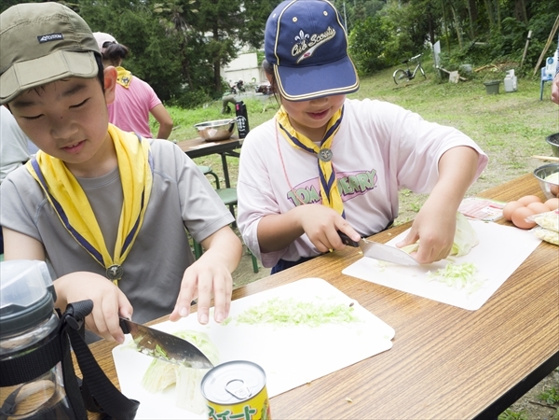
[request] Report the longest visible dimension of the white cutting board at x=484, y=256. Roughly is fine. Write numbers in words.
[reply] forty centimetres
[request] 2.8 centimetres wide hole, the kitchen knife at x=165, y=345 pass or not
Yes or no?
[reply] no
[request] Which lies at a shorter distance from the camera: the kitchen knife at x=165, y=345 or the white cutting board at x=484, y=256?
[reply] the kitchen knife
